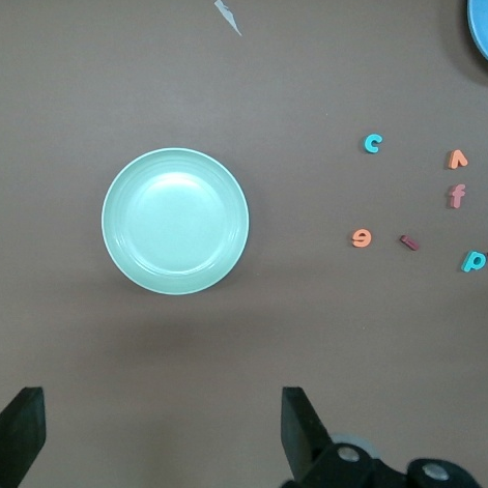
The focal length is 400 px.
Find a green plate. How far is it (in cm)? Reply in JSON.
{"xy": [176, 212], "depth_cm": 55.5}
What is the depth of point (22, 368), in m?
0.59
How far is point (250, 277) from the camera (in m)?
0.57
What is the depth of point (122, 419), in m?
0.60
